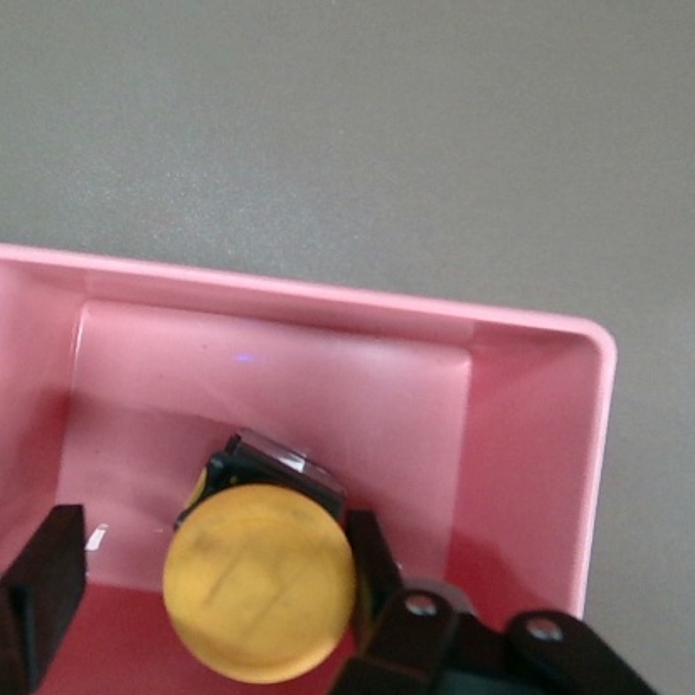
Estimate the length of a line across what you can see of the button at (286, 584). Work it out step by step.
True span ≈ 3.8 cm
Edge pixels: (162, 584), (355, 584)
Span in pixels = 355 − 162 = 193 px
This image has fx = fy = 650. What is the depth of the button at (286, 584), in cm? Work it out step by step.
Distance = focal length × true span / span in pixels = 650 × 3.8 / 193 = 12.8 cm
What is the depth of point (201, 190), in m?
0.210
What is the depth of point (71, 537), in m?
0.147
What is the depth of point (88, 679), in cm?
16.6
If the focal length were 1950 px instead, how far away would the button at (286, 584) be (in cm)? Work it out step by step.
Distance = focal length × true span / span in pixels = 1950 × 3.8 / 193 = 38.4 cm
